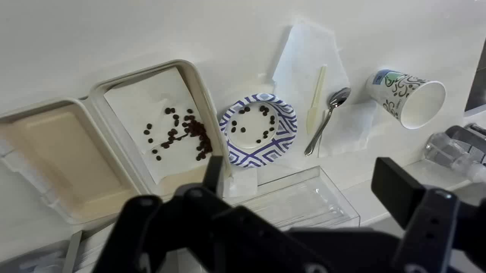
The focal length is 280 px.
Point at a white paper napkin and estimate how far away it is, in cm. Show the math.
Position in the image: (139, 101)
Edge pixels: (133, 139), (195, 106)
Span in pixels = sqrt((195 - 133)^2 + (139 - 106)^2) = 70 px
Real span: about 11.8 cm
Depth = focal length * real span / span in pixels = 280 * 11.8 / 70 = 47.2 cm
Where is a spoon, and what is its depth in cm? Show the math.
Position in the image: (338, 98)
Edge pixels: (304, 151), (345, 87)
Span in pixels = sqrt((345 - 304)^2 + (151 - 87)^2) = 76 px
Real span: about 15.5 cm
Depth = focal length * real span / span in pixels = 280 * 15.5 / 76 = 57.1 cm
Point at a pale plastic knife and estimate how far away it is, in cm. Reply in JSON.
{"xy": [314, 106], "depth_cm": 54.4}
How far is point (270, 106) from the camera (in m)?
0.515
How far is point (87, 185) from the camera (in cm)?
49.6
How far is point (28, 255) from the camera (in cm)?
54.7
